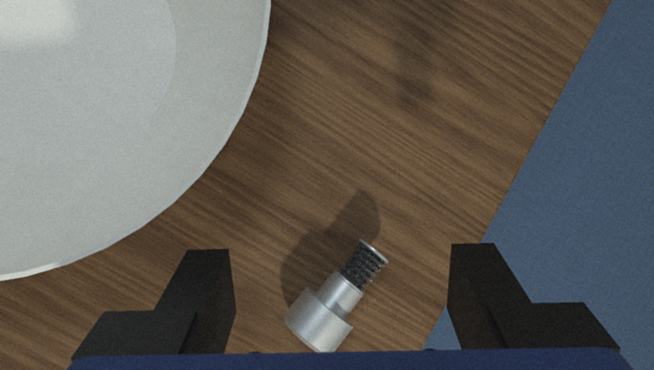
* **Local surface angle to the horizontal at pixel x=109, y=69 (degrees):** 0 deg
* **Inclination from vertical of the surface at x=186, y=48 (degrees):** 39 deg
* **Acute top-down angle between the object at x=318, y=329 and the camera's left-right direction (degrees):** 50 deg
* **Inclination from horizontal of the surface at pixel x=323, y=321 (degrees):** 8 deg
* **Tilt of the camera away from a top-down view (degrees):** 9 deg
